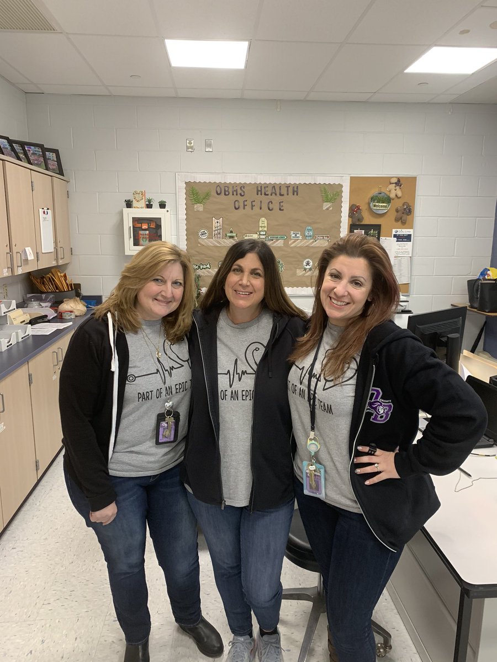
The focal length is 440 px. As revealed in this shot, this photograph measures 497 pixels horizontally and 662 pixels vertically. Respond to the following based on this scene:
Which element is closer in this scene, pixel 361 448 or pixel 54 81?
pixel 361 448

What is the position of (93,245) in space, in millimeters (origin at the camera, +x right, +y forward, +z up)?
(-1546, 4336, 848)

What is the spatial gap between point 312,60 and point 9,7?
2.00 m

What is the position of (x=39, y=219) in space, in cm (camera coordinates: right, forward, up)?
(-170, 356, 91)

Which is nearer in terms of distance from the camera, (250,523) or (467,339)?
(250,523)

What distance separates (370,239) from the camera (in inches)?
52.1

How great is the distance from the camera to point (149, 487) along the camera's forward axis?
155 centimetres

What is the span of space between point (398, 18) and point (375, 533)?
290 cm

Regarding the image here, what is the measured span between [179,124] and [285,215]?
1.33 meters

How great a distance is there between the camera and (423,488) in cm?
128

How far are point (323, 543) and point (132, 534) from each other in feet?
2.10

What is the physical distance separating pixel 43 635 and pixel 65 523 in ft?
2.67

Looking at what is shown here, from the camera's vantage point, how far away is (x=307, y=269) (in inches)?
176

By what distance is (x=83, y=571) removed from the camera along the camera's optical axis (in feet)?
7.23

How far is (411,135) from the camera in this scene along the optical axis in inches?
171

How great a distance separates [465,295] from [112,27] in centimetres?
402

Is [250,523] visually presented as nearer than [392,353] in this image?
No

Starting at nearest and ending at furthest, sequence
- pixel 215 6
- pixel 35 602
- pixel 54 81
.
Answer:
pixel 35 602 → pixel 215 6 → pixel 54 81

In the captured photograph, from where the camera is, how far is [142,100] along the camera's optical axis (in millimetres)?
4109

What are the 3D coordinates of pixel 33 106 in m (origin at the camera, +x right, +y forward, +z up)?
(-2.01, 4.08, 2.10)

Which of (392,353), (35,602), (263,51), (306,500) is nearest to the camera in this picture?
(392,353)

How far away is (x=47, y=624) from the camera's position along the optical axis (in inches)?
74.0

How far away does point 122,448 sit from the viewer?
144cm
